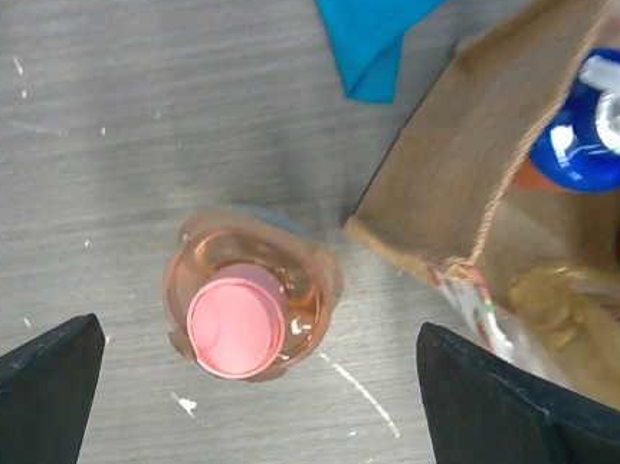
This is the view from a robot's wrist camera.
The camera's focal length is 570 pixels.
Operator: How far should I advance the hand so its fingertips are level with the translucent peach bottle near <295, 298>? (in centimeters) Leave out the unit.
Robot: 3.6
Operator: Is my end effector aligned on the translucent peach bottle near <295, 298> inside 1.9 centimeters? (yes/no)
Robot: no
